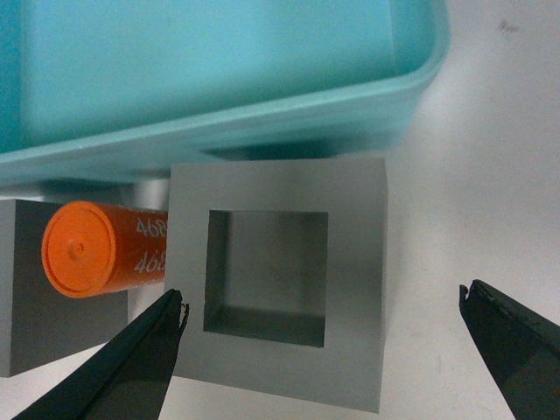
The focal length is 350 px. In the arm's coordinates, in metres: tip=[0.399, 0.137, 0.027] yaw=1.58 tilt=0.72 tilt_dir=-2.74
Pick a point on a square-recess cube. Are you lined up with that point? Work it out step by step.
Square-recess cube: at (359, 227)
Spot straight below the gripper: (327, 285)
Error right in the picture ~ 0.011 m
Error up in the picture ~ 0.021 m
Picture right, in the arm's axes = (cos(yaw), sin(yaw)) = (cos(1.58), sin(1.58)) = (-0.009, 1.000)
Picture up, in the arm's axes = (-sin(yaw), cos(yaw)) = (-1.000, -0.009)
Move = error right * picture right + error up * picture up = 0.011 * (-0.009, 1.000) + 0.021 * (-1.000, -0.009) = (-0.021, 0.011) m
New position = tip + move = (0.399, 0.137) + (-0.021, 0.011) = (0.378, 0.148) m
Length of the move = sqrt((-0.021)**2 + 0.011**2) = 0.024 m
Lined up (within 0.02 m)? 0.024 >= 0.02, so no
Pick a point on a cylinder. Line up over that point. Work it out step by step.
Cylinder: at (88, 249)
Spot straight below the gripper: (327, 285)
Error right in the picture ~ -0.114 m
Error up in the picture ~ 0.013 m
Picture right, in the arm's axes = (cos(yaw), sin(yaw)) = (cos(1.58), sin(1.58)) = (-0.009, 1.000)
Picture up, in the arm's axes = (-sin(yaw), cos(yaw)) = (-1.000, -0.009)
Move = error right * picture right + error up * picture up = -0.114 * (-0.009, 1.000) + 0.013 * (-1.000, -0.009) = (-0.012, -0.114) m
New position = tip + move = (0.399, 0.137) + (-0.012, -0.114) = (0.387, 0.023) m
Length of the move = sqrt((-0.012)**2 + (-0.114)**2) = 0.115 m
Lined up before the move (within 0.02 m)? 0.115 >= 0.02, so no
